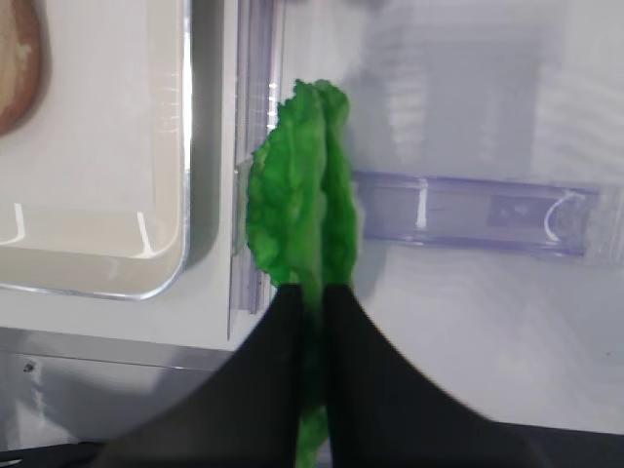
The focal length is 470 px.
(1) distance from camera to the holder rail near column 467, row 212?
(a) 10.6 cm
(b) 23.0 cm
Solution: (b)
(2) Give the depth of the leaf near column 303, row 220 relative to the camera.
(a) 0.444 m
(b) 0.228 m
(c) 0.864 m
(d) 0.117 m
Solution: (d)
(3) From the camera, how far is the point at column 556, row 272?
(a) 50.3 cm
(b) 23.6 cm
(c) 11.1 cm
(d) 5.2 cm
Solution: (b)
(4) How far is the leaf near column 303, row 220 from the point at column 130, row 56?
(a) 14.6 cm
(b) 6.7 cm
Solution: (a)
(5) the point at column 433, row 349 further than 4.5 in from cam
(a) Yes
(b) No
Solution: (a)
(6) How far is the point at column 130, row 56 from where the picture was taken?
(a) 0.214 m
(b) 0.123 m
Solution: (a)
